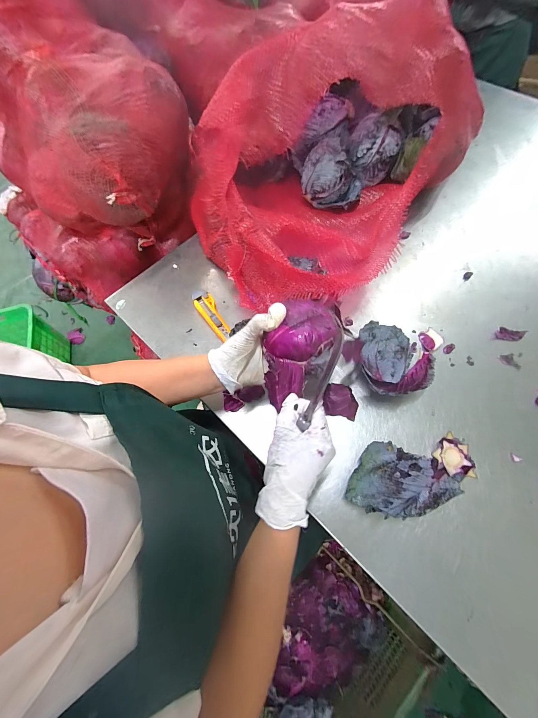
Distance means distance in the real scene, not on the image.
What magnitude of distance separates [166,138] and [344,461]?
0.673 metres

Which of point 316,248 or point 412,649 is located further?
point 412,649

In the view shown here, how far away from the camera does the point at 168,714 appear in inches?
6.53

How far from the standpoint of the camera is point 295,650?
85.6 cm

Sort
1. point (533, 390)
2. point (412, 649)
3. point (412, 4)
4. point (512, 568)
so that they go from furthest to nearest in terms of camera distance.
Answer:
point (412, 649) > point (412, 4) > point (533, 390) > point (512, 568)

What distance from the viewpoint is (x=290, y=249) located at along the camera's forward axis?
1.920 feet

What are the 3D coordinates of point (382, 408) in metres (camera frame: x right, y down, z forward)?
(0.194, 0.084, 0.470)

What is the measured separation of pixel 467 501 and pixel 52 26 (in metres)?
1.248

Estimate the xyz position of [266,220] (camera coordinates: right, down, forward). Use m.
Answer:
(-0.004, -0.274, 0.546)

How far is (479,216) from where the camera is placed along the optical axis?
0.635 meters

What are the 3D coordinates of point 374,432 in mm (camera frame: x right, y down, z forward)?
(174, 122, 455)

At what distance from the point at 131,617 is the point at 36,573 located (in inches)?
2.70

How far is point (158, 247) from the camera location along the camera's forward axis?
0.705 m

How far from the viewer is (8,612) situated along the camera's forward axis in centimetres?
13.8

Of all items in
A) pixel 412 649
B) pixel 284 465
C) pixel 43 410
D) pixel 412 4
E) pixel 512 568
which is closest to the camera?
pixel 43 410

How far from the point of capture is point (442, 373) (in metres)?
0.490

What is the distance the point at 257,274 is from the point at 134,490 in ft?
1.412

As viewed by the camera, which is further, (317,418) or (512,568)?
(512,568)

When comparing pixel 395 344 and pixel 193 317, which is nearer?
pixel 395 344

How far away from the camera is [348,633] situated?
906 mm

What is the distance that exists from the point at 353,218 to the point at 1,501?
2.270 feet

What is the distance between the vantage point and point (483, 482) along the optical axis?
421 mm

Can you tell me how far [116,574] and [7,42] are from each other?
3.261 ft
